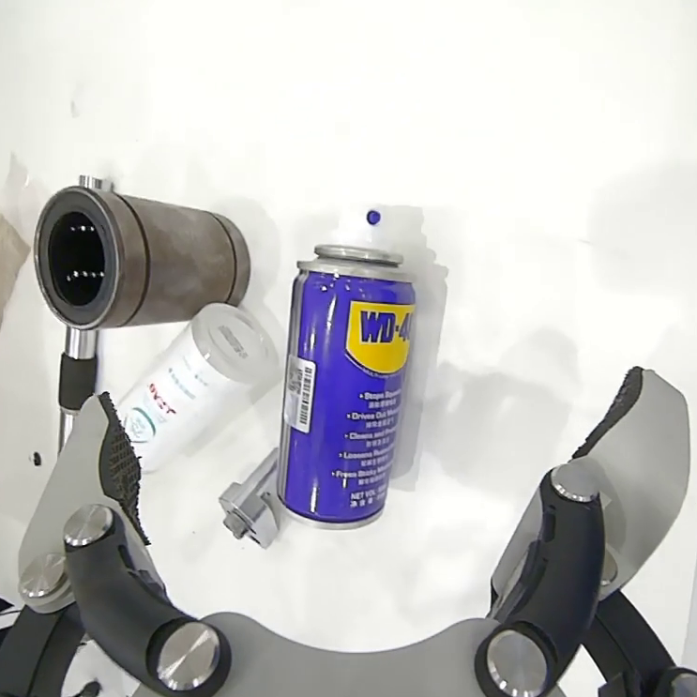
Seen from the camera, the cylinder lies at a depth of 16 cm.
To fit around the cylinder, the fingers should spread 5 cm.
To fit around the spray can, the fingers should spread 4 cm.
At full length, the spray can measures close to 10 cm.
